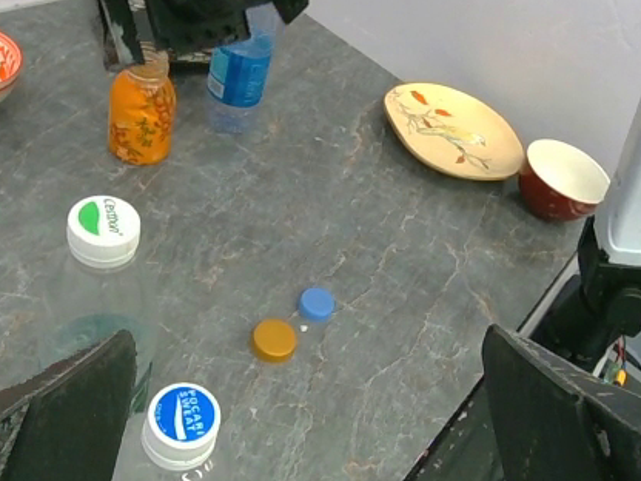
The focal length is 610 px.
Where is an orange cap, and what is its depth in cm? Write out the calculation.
Location: (273, 339)
Edges: (251, 340), (295, 340)
Size in pixels = 295 - 251 = 44 px
Real size: about 3.8 cm
Depth = focal length * real size / size in pixels = 610 * 3.8 / 44 = 52.7 cm
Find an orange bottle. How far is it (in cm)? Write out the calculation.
Location: (144, 97)
Edges: (109, 103), (174, 106)
Size in pixels = sqrt((174 - 109)^2 + (106 - 103)^2) = 65 px
Real size: about 6.2 cm
Depth = focal length * real size / size in pixels = 610 * 6.2 / 65 = 58.2 cm
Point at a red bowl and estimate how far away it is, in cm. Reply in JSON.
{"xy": [561, 182], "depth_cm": 78.3}
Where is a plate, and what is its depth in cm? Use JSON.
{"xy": [449, 128], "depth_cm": 83.4}
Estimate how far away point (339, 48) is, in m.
0.912
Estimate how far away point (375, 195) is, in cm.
70.7
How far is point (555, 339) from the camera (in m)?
0.614
